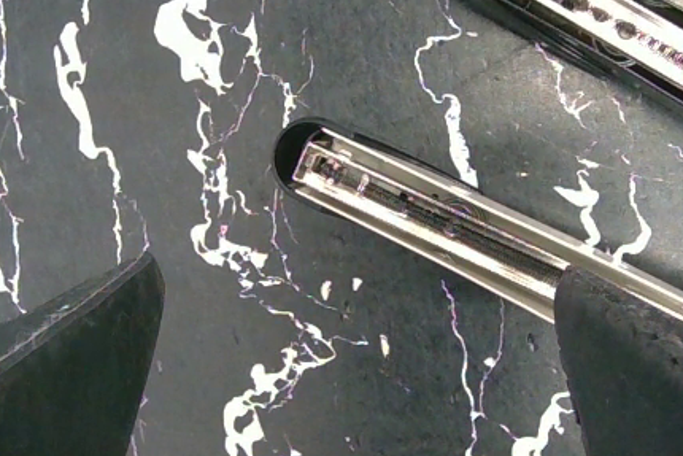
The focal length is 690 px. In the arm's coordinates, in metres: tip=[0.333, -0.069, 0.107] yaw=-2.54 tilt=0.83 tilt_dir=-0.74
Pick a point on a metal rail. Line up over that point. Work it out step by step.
Metal rail: at (450, 224)
Spot straight below the gripper: (415, 226)
Offset right in the picture: about 0.011 m
Offset up in the picture: about 0.000 m
Picture right, in the arm's axes = (cos(yaw), sin(yaw)) = (cos(-2.54), sin(-2.54)) = (-0.824, -0.566)
Picture up, in the arm's axes = (-sin(yaw), cos(yaw)) = (0.566, -0.824)
Move = offset right * picture right + offset up * picture up = 0.011 * (-0.824, -0.566) + 0.000 * (0.566, -0.824) = (-0.009, -0.006) m
Goal = tip + move = (0.333, -0.069) + (-0.009, -0.006) = (0.324, -0.075) m
Length of the move = sqrt((-0.009)^2 + (-0.006)^2) = 0.011 m
Lined up to begin with (within 0.02 m)? 0.011 < 0.02, so yes
